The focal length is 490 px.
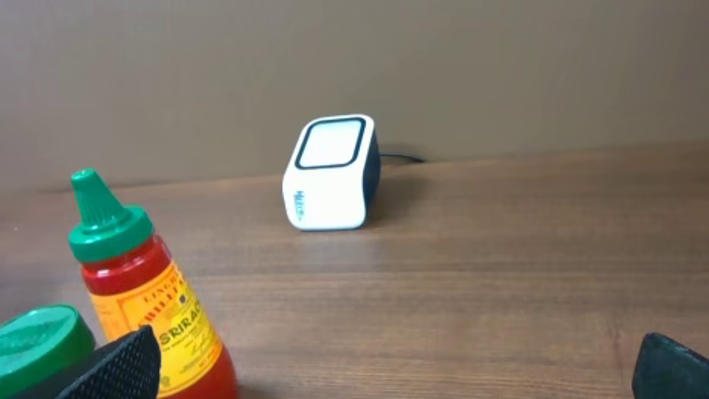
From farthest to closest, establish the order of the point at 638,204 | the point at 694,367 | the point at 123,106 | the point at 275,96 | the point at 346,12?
the point at 123,106 → the point at 275,96 → the point at 346,12 → the point at 638,204 → the point at 694,367

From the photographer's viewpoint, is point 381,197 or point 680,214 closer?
point 680,214

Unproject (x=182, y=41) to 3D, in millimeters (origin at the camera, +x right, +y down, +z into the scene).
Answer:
(-218, -202, 639)

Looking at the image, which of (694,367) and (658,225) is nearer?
(694,367)

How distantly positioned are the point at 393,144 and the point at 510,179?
6.39 inches

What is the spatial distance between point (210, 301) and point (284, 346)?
0.362ft

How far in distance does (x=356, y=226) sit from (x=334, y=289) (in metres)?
0.096

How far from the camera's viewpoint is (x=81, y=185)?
26.3 cm

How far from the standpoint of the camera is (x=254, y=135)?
0.683 metres

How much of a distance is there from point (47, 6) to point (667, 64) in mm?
765

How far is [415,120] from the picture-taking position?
61.2cm

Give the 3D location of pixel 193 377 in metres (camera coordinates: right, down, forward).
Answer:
(-0.093, 0.104, 0.302)

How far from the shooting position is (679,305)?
1.083 ft

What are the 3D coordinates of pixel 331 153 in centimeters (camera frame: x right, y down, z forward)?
(-2.3, -5.0, 53.5)

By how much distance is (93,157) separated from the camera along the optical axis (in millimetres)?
773

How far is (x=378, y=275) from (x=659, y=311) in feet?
0.729

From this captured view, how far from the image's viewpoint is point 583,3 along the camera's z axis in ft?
1.626

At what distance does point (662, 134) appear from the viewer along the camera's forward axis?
1.776 feet

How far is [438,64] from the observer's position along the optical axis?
56.9 cm

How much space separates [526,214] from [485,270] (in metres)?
0.098

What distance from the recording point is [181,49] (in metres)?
0.645

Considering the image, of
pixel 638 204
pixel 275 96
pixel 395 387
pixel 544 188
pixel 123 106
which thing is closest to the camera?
pixel 395 387

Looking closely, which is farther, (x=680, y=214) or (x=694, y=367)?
(x=680, y=214)
